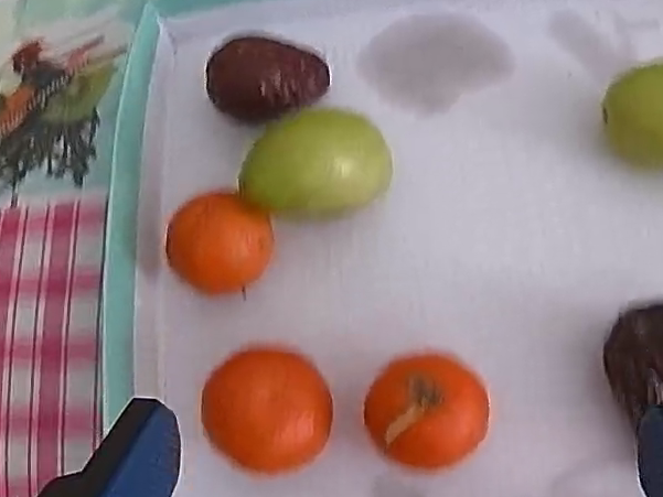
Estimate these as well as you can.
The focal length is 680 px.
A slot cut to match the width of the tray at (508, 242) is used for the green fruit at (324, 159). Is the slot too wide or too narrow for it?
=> too wide
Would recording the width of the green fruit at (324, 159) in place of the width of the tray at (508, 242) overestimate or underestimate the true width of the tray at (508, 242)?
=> underestimate
